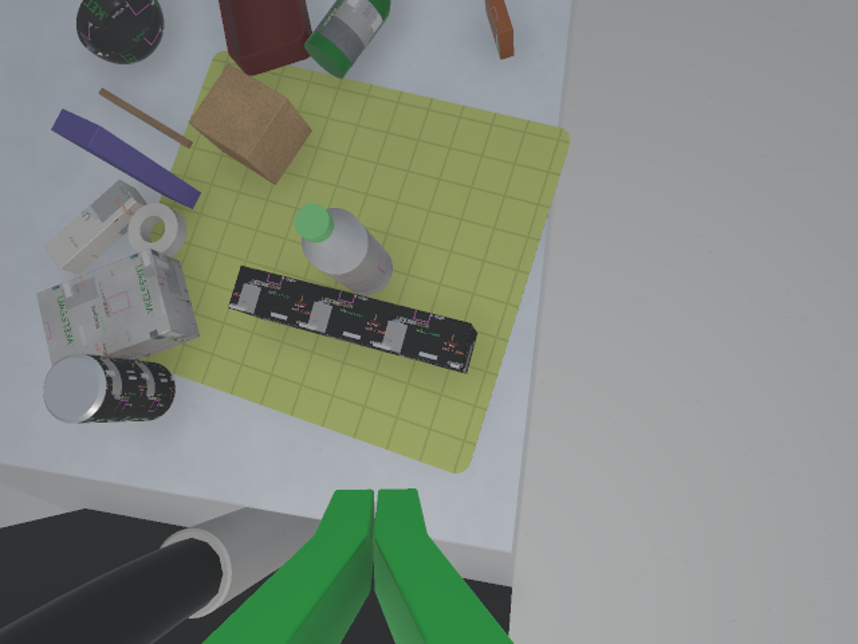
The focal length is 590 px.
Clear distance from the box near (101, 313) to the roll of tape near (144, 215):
1 centimeter
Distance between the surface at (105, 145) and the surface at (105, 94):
24 centimeters
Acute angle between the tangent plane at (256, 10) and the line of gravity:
90°
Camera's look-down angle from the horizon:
78°
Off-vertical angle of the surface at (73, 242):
90°
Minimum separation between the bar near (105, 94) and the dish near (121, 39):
3 centimeters
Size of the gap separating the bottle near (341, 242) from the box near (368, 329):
1 centimeter
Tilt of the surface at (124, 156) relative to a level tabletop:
90°
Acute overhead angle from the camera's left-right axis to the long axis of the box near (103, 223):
40°
